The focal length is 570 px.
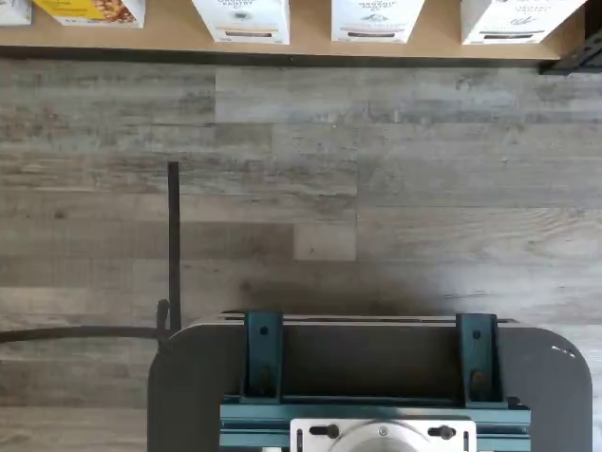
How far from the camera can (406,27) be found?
836 millimetres

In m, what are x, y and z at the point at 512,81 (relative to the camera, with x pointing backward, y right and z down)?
(-0.979, 0.359, -0.245)

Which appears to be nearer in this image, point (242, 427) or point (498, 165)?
point (242, 427)

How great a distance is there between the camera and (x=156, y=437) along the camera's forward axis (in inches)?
25.92

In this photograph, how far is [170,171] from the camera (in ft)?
3.283

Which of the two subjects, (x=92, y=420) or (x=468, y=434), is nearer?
(x=468, y=434)

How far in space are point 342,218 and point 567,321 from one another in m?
0.418

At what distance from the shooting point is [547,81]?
976 mm

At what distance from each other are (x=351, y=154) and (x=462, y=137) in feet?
0.626

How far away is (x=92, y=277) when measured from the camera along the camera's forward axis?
100.4 centimetres

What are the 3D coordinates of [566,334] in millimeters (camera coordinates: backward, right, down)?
(-968, 450, 184)

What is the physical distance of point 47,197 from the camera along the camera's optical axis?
1.010m

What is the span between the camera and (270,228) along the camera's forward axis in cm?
99.1

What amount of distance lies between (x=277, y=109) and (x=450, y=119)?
0.297 m

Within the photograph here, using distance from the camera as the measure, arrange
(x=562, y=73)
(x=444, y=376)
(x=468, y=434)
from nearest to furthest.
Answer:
(x=468, y=434) → (x=444, y=376) → (x=562, y=73)

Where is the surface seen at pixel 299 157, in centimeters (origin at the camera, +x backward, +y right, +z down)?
(-99.1, -0.2, -11.9)

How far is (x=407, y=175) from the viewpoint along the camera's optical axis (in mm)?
981

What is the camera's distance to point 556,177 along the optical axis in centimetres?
97.1

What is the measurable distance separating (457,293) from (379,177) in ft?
0.787

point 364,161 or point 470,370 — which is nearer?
point 470,370

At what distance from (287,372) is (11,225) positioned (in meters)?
0.629

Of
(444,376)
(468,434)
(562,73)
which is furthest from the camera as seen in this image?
(562,73)

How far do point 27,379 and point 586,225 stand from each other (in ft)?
3.270
